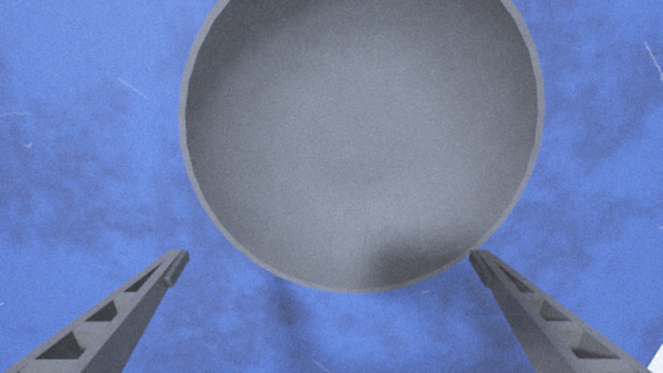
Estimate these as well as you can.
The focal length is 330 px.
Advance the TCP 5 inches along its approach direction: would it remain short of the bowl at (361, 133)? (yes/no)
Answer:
No.
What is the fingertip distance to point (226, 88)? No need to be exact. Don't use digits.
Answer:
Four inches.
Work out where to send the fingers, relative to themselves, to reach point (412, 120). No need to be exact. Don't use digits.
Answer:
Right two inches, up one inch, forward three inches.
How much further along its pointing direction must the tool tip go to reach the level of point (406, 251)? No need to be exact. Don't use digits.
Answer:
Two inches.
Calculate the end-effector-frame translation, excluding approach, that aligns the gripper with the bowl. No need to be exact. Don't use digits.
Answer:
Right one inch, up one inch.
